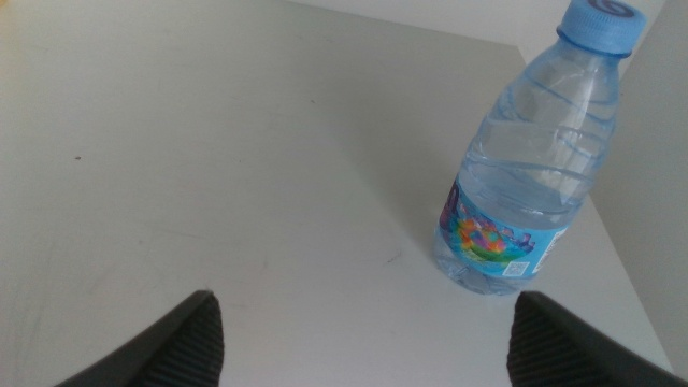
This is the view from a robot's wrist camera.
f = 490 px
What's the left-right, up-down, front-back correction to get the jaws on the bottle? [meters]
0.084 meters to the right; 0.012 meters up; 0.122 meters forward
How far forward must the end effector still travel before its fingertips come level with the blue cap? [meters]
0.108 meters
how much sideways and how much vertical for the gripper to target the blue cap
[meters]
0.097 meters to the right; 0.066 meters up
